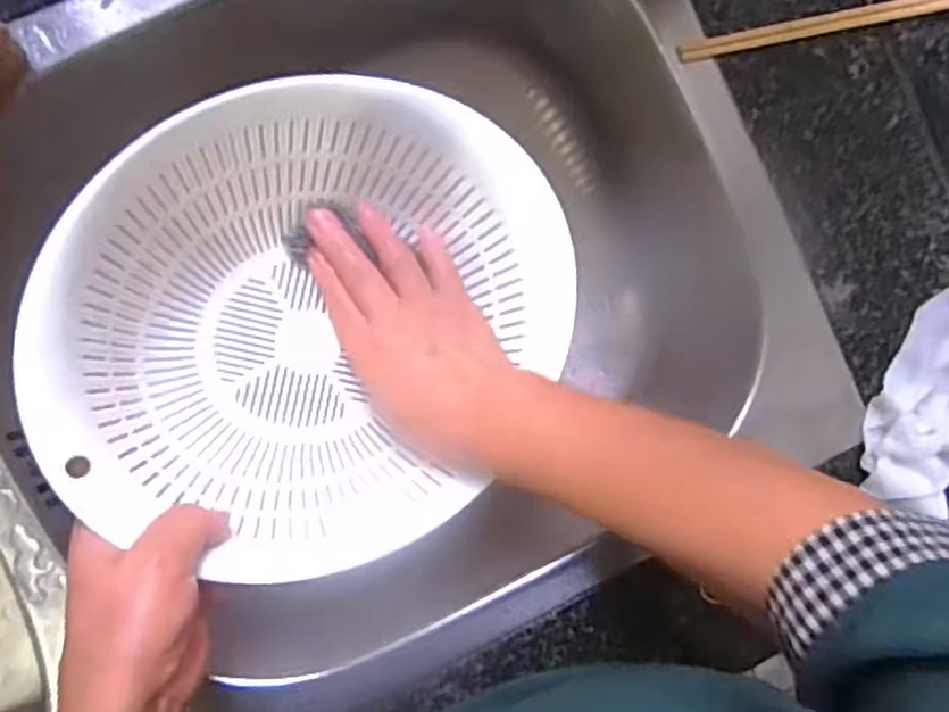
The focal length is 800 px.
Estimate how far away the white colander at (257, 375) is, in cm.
44.4
